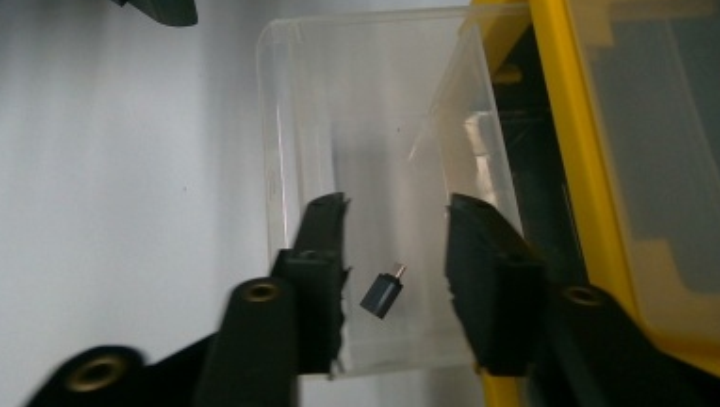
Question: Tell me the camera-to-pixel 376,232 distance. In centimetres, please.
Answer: 23.1 cm.

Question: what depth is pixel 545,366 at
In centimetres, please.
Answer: 7.2 cm.

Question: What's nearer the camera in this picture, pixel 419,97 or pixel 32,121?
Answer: Pixel 419,97.

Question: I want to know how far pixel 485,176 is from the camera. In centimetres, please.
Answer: 15.2 cm.

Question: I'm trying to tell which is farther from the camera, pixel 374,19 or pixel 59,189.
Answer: Pixel 59,189.

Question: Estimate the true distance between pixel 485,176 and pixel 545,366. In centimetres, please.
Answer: 9.0 cm.

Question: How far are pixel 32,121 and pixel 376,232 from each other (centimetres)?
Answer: 20.9 cm.

